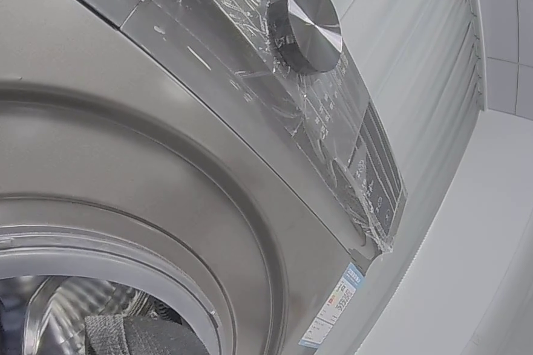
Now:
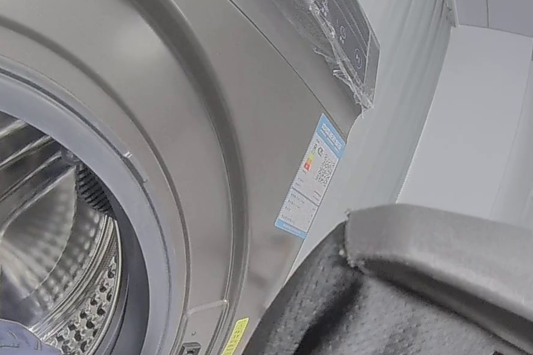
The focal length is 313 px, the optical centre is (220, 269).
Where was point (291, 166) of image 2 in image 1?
[319, 302]
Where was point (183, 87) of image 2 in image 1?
[255, 258]
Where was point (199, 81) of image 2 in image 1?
[268, 254]
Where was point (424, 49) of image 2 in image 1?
[451, 134]
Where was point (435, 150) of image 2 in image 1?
[448, 230]
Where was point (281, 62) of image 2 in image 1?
[328, 234]
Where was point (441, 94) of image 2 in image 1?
[461, 177]
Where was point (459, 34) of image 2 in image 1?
[486, 118]
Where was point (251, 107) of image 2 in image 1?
[300, 269]
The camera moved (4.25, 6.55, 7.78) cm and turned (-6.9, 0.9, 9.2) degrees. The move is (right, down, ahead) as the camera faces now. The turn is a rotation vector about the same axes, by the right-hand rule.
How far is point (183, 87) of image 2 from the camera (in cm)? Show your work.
Match in image 1: (255, 258)
Lens distortion: too large to triangulate
Depth: about 17.0 cm
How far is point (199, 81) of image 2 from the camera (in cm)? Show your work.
Match in image 1: (268, 254)
Lens distortion: too large to triangulate
Depth: about 17.2 cm
